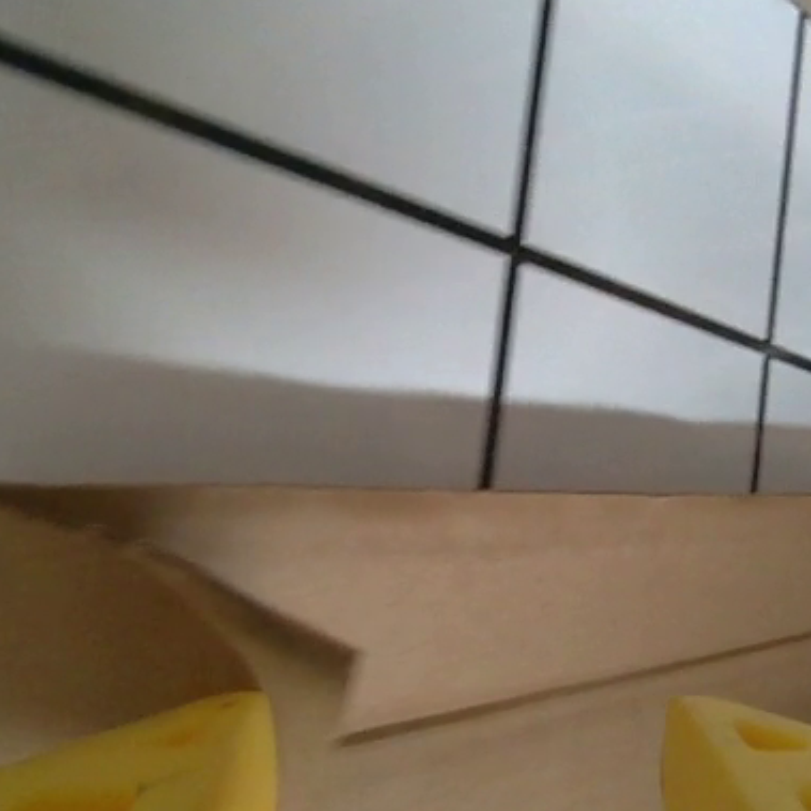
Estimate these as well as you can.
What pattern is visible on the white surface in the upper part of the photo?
The white surface is marked with a grid of dark intersecting lines.
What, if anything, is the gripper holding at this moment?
The gripper does not appear to be holding anything.
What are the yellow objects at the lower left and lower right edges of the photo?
The gripper's fingers
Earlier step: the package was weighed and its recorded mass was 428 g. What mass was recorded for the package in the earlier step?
The recorded mass of the package was 428 g.
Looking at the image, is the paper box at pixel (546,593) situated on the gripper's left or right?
Horizontally, the paper box at pixel (546,593) is offset from the gripper to the right.
